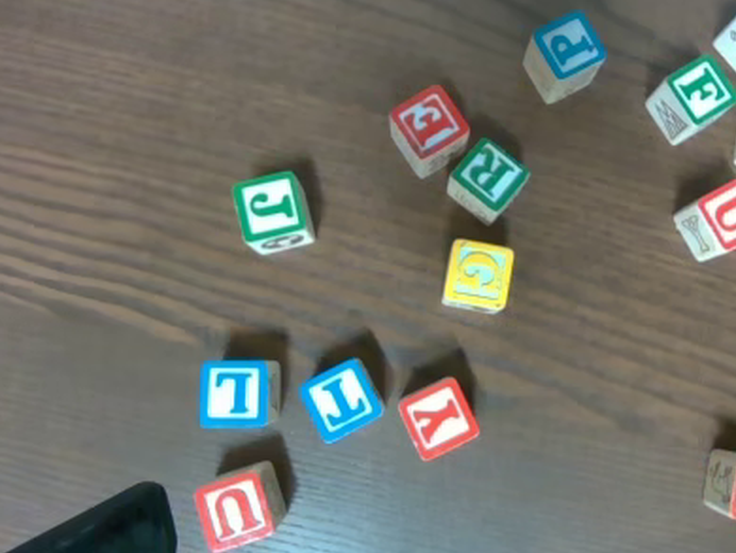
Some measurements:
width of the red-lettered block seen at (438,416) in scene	3.0 cm
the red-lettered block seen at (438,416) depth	28.6 cm
